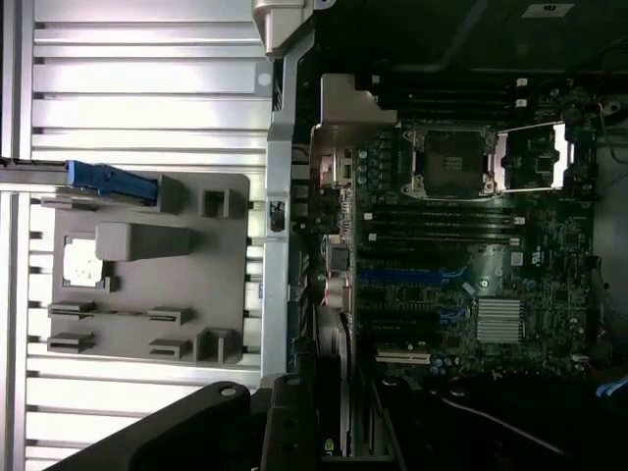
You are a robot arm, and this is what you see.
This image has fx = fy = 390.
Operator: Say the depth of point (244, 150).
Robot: Close to 42.2 centimetres.
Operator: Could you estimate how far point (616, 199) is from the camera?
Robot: Close to 38.8 centimetres.
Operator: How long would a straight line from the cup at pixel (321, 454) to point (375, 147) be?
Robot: I can't find the cup in this picture.
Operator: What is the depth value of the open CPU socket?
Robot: Maybe 39.1 centimetres.
